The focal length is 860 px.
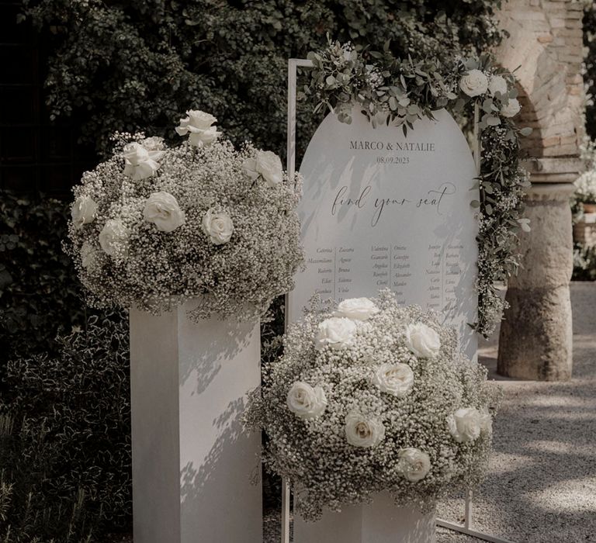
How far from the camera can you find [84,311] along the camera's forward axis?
18.2 ft

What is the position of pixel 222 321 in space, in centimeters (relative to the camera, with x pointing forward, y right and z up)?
(329, -29, -19)

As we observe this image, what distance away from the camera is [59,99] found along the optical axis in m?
5.60

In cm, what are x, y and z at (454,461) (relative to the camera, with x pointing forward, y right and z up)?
(295, 54, -66)

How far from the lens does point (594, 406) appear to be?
6.89 meters

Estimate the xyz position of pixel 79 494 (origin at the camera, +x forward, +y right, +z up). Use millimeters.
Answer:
(3822, -976, -996)

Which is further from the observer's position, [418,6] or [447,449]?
[418,6]

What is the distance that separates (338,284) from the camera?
12.2ft

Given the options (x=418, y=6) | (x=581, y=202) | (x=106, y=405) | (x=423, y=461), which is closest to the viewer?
(x=423, y=461)

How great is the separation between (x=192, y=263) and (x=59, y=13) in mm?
3138

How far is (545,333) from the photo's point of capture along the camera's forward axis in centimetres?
746

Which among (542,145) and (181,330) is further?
(542,145)

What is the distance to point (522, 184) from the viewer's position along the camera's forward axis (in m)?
4.20

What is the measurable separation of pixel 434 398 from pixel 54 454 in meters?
2.15

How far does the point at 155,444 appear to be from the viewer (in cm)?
339

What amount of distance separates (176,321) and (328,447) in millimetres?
741

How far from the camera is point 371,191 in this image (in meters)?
3.77

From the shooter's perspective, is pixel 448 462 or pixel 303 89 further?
pixel 303 89

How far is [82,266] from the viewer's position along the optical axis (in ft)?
10.9

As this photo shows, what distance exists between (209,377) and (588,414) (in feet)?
14.2

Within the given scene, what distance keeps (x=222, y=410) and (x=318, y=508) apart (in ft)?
1.93

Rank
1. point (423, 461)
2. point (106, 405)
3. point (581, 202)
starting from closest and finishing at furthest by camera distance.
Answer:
point (423, 461), point (106, 405), point (581, 202)

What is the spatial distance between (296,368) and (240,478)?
0.61 metres
